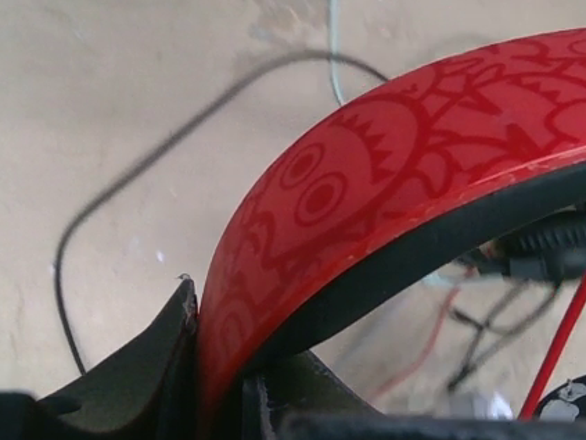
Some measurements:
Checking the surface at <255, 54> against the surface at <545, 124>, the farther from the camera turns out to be the surface at <255, 54>.
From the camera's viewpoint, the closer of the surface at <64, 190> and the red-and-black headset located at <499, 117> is the red-and-black headset located at <499, 117>.
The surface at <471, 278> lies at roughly fifty-six centimetres from the camera.
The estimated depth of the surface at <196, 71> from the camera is forty-one centimetres.
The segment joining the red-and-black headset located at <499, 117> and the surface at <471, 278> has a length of fifty-one centimetres.
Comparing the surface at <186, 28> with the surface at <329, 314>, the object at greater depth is the surface at <186, 28>.
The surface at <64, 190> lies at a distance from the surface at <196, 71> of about twelve centimetres.
